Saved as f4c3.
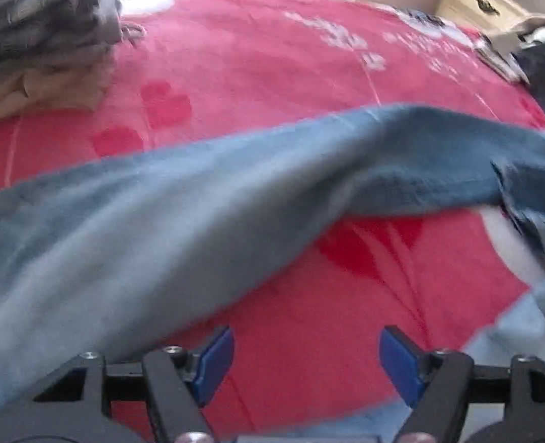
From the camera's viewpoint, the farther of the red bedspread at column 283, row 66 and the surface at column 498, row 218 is the red bedspread at column 283, row 66.
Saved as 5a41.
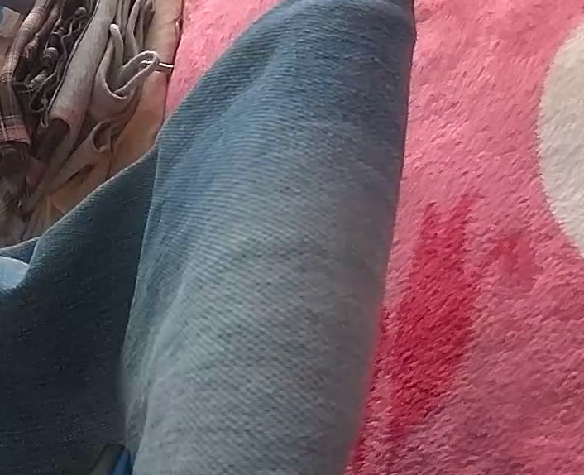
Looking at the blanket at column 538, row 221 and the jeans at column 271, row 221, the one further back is the blanket.
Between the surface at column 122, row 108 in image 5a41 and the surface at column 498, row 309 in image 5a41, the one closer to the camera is the surface at column 498, row 309 in image 5a41.
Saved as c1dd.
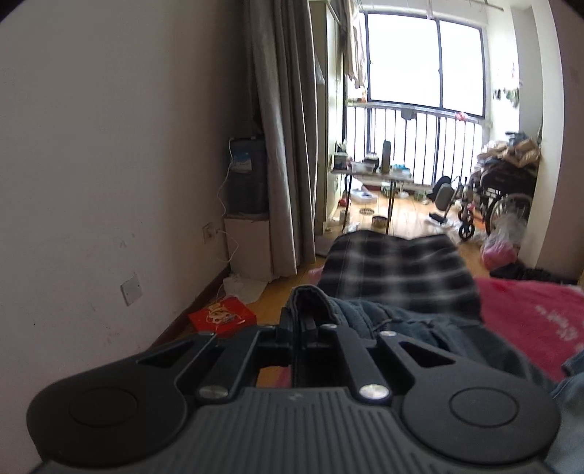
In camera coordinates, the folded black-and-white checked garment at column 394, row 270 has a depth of 39.7 centimetres.
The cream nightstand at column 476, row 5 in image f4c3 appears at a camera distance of 120.0 centimetres.
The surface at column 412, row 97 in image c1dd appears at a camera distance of 236.2 centimetres.
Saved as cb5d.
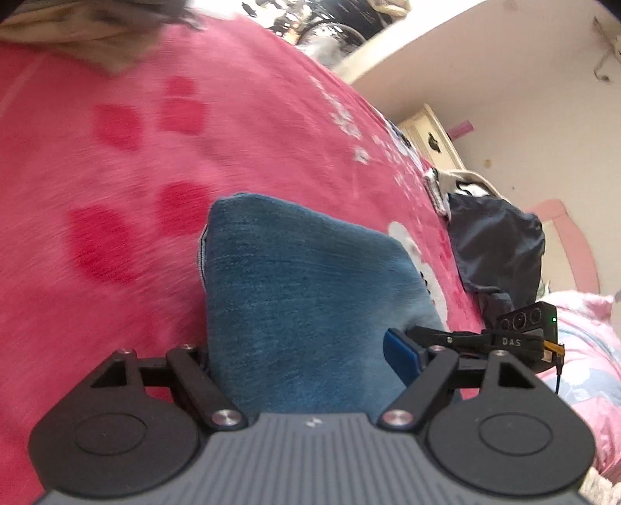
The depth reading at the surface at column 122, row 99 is 15.5 centimetres.
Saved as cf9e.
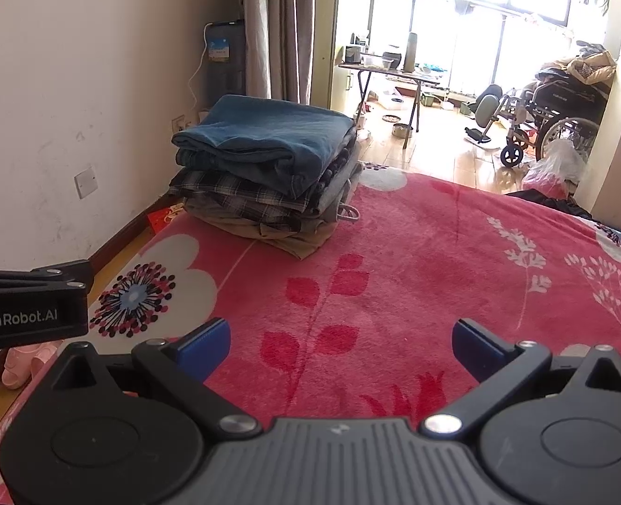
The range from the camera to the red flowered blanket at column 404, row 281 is 53.5 centimetres.
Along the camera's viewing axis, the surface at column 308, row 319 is 46.9 centimetres out.
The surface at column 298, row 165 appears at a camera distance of 45.2 centimetres.
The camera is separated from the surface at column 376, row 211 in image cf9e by 65.2 centimetres.
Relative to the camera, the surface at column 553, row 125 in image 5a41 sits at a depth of 18.6 centimetres.
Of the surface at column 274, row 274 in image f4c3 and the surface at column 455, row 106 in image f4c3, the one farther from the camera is the surface at column 455, row 106 in image f4c3.
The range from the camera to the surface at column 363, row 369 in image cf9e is 41.3 centimetres.
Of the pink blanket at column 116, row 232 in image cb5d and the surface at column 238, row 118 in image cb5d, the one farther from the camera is the surface at column 238, row 118 in image cb5d.
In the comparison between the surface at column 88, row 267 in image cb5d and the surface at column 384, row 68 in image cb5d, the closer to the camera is the surface at column 88, row 267 in image cb5d.
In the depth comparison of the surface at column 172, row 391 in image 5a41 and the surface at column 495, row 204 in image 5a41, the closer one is the surface at column 172, row 391 in image 5a41.
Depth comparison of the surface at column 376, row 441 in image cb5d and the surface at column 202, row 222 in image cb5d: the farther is the surface at column 202, row 222 in image cb5d.
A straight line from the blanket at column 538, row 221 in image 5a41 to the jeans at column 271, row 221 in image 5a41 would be 11.7 centimetres long.
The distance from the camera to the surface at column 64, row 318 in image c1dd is 55.5 centimetres.
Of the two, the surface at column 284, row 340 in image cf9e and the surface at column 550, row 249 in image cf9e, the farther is the surface at column 550, row 249 in image cf9e.
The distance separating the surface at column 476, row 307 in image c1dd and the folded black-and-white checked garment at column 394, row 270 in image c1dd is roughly 14.4 centimetres.
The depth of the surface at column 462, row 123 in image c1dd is 225.1 centimetres.
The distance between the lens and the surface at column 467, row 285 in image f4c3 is 26.6 centimetres.
